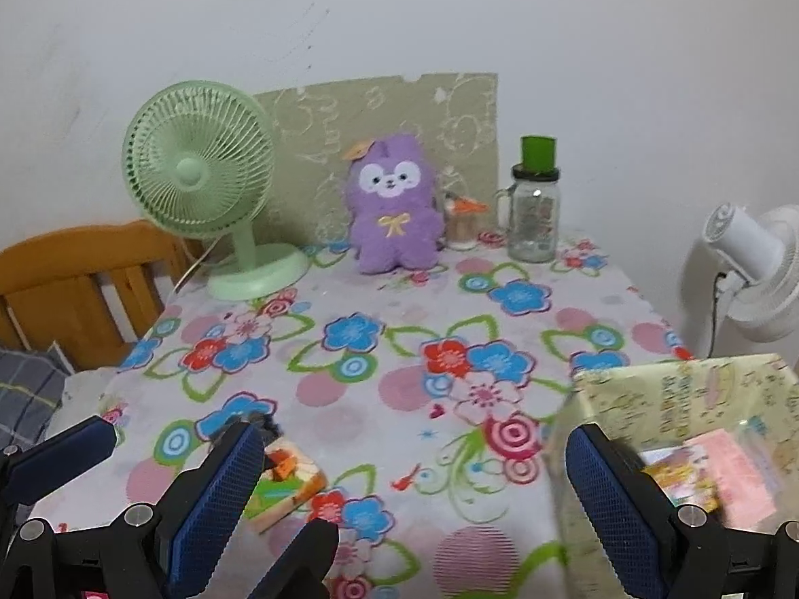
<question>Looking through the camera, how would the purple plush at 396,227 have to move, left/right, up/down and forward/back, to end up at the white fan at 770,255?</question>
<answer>Right by 69.2 cm; down by 1.6 cm; back by 3.5 cm.</answer>
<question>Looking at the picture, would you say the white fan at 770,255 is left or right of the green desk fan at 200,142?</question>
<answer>Right.</answer>
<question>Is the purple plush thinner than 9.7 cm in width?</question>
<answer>Nope.</answer>
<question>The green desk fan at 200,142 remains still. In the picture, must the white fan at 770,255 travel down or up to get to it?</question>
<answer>Up.</answer>
